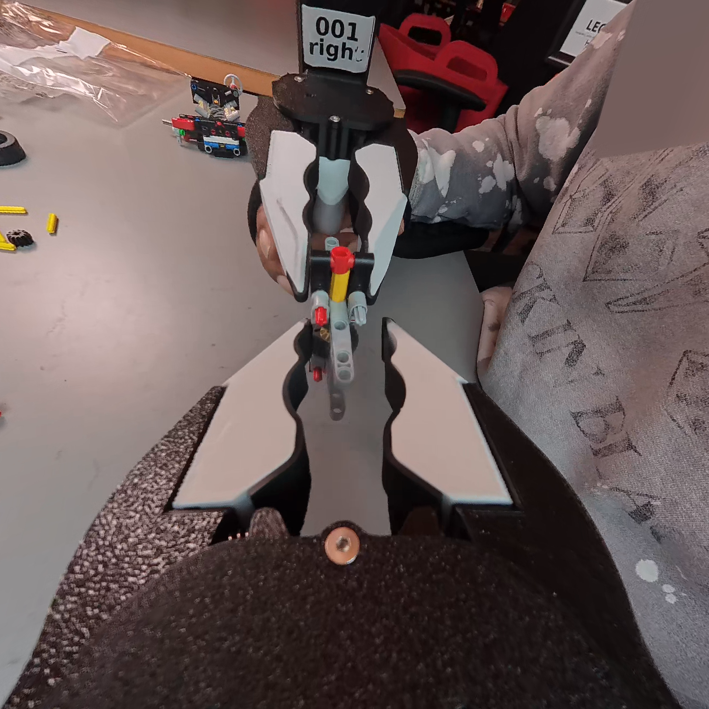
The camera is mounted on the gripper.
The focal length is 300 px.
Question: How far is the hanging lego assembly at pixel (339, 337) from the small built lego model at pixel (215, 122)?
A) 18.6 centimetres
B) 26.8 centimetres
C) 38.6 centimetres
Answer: C)

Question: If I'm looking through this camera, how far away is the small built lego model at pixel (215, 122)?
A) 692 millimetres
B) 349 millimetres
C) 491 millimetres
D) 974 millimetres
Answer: B)

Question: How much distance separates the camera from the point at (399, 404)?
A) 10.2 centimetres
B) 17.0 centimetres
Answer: A)

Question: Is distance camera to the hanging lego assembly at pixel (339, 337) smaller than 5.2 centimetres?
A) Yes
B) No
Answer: B)

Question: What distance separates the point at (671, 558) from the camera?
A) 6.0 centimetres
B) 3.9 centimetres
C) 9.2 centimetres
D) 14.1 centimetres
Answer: D)

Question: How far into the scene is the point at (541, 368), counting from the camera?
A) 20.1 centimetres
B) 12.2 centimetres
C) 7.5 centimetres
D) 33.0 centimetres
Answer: A)

